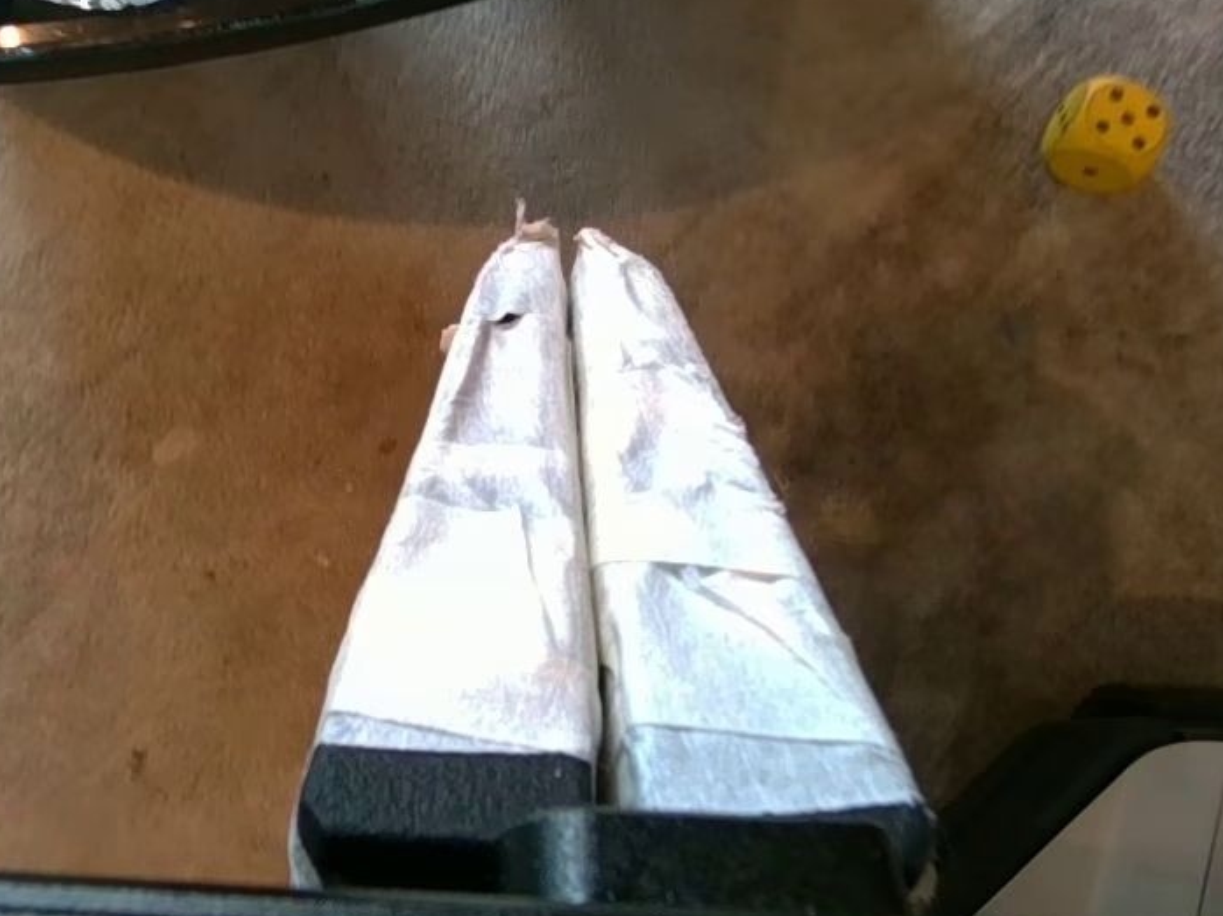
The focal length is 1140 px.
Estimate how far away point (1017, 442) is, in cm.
67.2
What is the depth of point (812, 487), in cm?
66.8
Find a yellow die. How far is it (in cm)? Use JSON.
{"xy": [1106, 132], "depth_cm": 66.1}
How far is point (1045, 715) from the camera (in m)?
0.638
